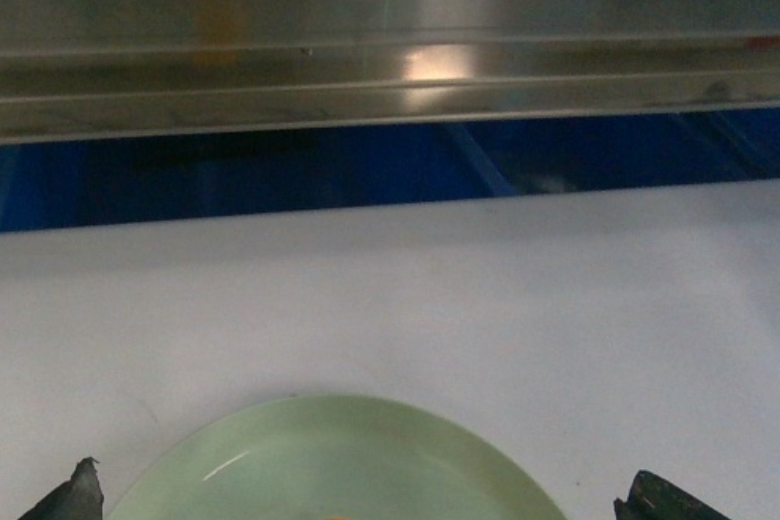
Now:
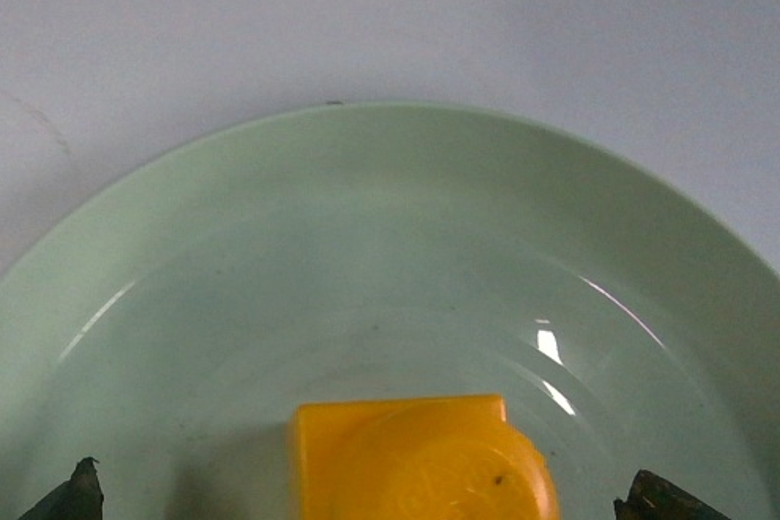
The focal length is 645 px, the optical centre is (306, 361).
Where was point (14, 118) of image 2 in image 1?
[126, 407]
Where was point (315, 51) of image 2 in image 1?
[284, 365]
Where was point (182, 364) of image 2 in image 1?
out of view
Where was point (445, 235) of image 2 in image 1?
[355, 458]
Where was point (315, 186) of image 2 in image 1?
[285, 436]
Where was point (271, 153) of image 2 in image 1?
[262, 421]
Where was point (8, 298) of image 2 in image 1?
[133, 496]
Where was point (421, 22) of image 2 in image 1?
[339, 348]
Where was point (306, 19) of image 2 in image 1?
[278, 350]
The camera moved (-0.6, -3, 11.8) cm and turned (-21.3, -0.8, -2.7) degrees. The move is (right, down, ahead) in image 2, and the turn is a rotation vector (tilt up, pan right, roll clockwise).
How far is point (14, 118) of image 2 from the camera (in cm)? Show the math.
In image 1: (126, 407)
Lens distortion: small
With the camera's turn undone = (126, 407) rotated by (21.3, 0.8, 2.7) degrees = (131, 153)
Shift in x = 131 - 14 = 117 px
Pixels from centre = 131 - 306 = -175 px
Depth = (focal length * move right - pixels from centre * move ahead) / shift = (645 * (-0.6) - (-175) * 11.8) / 117 = (-387 - (-2065)) / 117 = 1678 / 117 = 14.3 cm
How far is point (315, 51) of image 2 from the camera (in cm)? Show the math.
In image 1: (284, 365)
Lens distortion: small
With the camera's turn undone = (284, 365) rotated by (21.3, 0.8, 2.7) degrees = (298, 113)
Shift in y = 113 - 51 = 62 px
Pixels from centre = 113 - 361 = -248 px
Depth = (focal length * move down - pixels from centre * move ahead) / shift = (645 * (-3) - (-248) * 11.8) / 62 = (-1935 - (-2926.4)) / 62 = 991.4 / 62 = 16.0 cm
